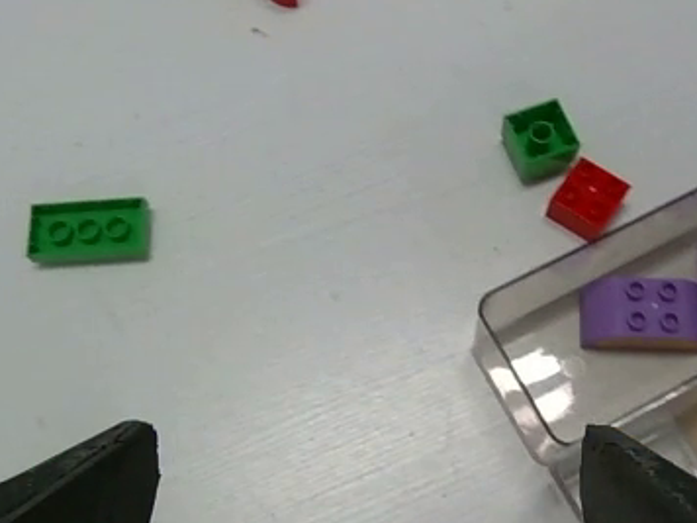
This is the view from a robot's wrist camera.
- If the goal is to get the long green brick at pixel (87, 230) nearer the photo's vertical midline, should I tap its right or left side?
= left
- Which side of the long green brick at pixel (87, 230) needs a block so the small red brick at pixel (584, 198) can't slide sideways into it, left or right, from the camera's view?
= right
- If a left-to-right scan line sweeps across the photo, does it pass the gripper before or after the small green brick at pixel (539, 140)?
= before
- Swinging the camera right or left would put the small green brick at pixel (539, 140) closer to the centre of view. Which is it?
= right
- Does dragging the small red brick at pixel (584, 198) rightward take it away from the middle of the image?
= yes
